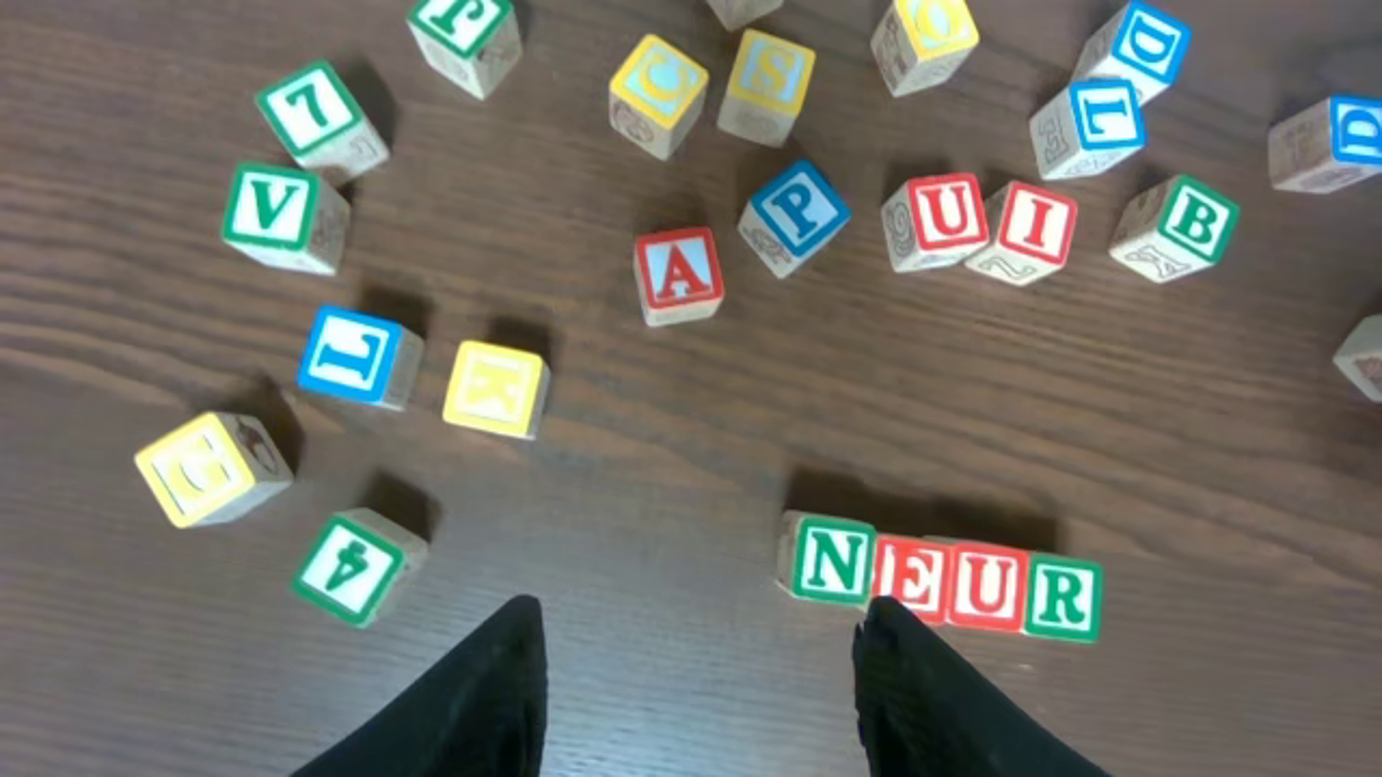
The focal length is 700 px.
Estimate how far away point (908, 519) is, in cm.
29.4
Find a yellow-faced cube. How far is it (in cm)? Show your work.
Position in the image: (497, 396)
Edge pixels: (452, 379), (545, 400)
Apparent size = sqrt((545 - 452)**2 + (400 - 379)**2) = 95 px
Physical size ~ 3.4 cm
Depth = focal length * physical size / apparent size = 700 * 3.4 / 95 = 25.1 cm
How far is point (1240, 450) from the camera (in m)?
0.31
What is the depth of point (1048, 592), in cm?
26.5
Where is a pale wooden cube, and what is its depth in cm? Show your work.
Position in the image: (286, 223)
Edge pixels: (276, 265), (297, 171)
Apparent size = sqrt((297 - 276)**2 + (265 - 171)**2) = 96 px
Physical size ~ 3.6 cm
Depth = focal length * physical size / apparent size = 700 * 3.6 / 96 = 26.2 cm
